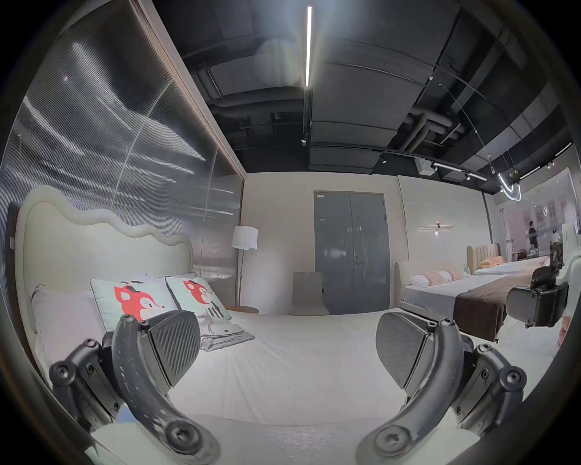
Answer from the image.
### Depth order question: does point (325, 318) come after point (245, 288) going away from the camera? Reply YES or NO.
NO

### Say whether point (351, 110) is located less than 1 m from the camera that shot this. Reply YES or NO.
NO

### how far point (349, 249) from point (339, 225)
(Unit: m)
0.49 m

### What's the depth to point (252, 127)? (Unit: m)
3.21 m

